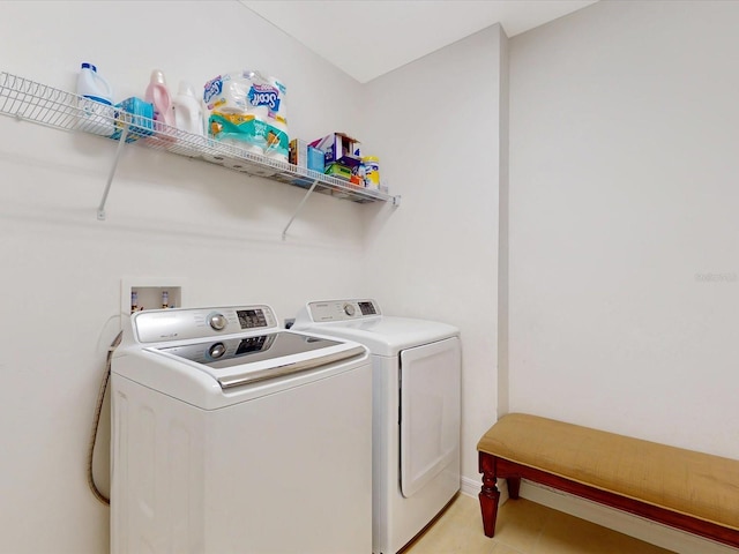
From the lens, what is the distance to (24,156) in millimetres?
1151

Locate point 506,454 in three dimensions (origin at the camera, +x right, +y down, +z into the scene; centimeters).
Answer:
(59, 77, 154)

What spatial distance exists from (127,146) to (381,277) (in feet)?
4.98

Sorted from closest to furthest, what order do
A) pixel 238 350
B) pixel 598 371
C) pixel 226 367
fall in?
pixel 226 367 → pixel 238 350 → pixel 598 371

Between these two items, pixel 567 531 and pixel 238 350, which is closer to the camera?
pixel 238 350

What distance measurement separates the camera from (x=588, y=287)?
1.77 metres

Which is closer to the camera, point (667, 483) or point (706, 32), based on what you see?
point (667, 483)

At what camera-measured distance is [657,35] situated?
5.32ft

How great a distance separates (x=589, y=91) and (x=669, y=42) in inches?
13.0

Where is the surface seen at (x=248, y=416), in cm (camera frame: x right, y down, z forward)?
(-31, 36, 92)

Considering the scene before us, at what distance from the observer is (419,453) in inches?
62.6

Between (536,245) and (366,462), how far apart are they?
1.39m

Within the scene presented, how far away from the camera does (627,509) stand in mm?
1306

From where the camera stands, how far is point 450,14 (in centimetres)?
184

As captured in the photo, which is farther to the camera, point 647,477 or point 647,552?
point 647,552

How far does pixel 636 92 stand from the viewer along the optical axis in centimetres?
167

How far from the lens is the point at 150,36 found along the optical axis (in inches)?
56.5

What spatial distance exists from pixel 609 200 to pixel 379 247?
1295 millimetres

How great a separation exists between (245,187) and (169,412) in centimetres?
115

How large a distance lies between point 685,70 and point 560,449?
5.66 ft

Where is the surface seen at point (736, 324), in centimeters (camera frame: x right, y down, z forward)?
(149, 20, 145)

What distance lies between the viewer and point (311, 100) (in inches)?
83.4

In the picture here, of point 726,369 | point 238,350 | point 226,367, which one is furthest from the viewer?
point 726,369
